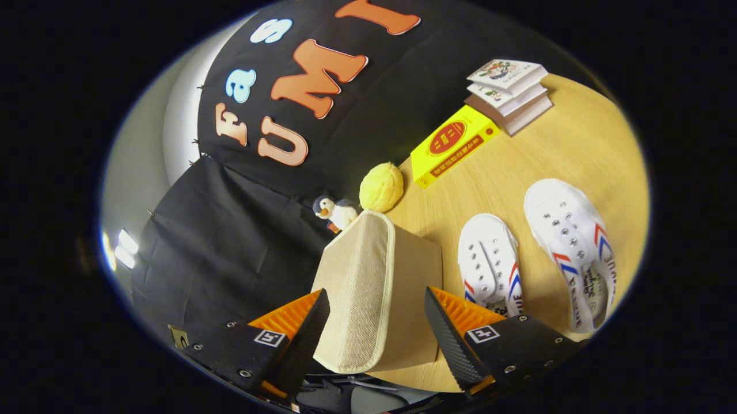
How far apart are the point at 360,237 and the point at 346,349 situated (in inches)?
6.42

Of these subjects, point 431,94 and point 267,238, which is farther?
point 267,238

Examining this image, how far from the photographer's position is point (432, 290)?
13.2 centimetres

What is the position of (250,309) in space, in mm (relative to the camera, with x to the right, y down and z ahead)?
(-689, 601, 748)

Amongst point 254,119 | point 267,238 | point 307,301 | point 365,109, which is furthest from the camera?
point 267,238

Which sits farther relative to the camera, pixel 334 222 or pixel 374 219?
pixel 334 222

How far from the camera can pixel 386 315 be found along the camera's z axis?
18.2cm

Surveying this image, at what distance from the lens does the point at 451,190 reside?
15.77 inches

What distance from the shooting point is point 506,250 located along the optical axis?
0.17m

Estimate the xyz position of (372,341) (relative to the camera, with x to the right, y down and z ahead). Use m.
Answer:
(-0.003, 0.152, 0.154)

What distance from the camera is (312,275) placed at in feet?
3.63

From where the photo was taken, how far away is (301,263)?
1.11 m

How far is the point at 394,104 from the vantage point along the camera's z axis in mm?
599

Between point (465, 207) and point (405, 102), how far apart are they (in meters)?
0.53

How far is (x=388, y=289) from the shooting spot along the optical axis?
209mm

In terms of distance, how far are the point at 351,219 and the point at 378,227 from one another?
1.695 feet

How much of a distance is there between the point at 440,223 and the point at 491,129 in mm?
278

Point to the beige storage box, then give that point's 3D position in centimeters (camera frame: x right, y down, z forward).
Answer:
(377, 293), at (0.3, 10.4, 19.9)
